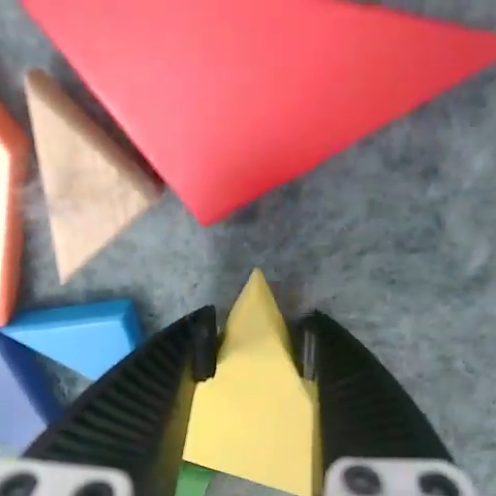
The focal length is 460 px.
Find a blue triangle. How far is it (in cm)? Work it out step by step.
Location: (74, 331)
Opposite edges: (67, 306), (76, 372)
Apparent span = √((76 − 67)² + (372 − 306)²) = 67 px
Actual span ≈ 1.8 cm
Depth = focal length × actual span / apparent span = 460 × 1.8 / 67 = 12.4 cm
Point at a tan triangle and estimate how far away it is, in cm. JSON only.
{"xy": [85, 186], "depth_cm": 9.8}
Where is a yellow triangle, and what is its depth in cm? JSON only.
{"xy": [254, 414], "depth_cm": 12.6}
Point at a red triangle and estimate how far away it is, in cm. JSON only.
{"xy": [259, 93], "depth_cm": 8.8}
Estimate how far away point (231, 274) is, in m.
0.117
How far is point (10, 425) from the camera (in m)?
0.134
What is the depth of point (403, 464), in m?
0.075
